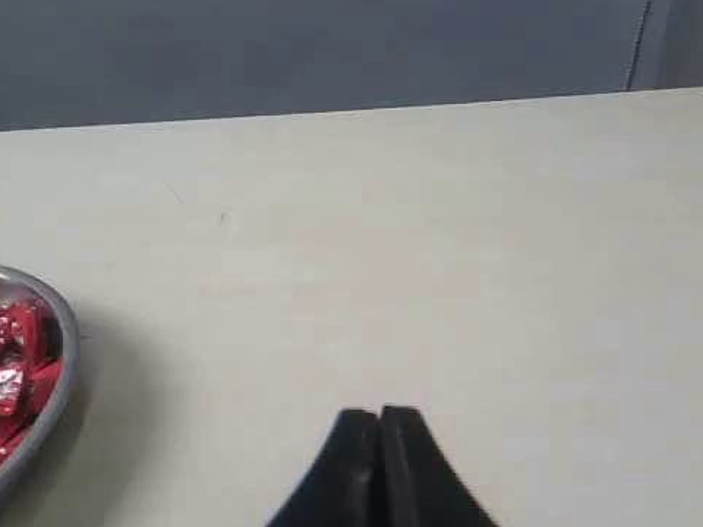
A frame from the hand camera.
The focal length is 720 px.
[INFO] farthest of point 466,22 and point 570,381: Point 466,22
[INFO] point 406,393 camera distance: 369 mm
[INFO] lens-to-point 388,142 distance: 608 mm
[INFO] true distance point 406,393 to point 570,381: 86 mm
[INFO] true distance point 661,202 to point 466,22: 447 mm
[INFO] closer to viewer point 661,202 vs point 362,447: Point 362,447
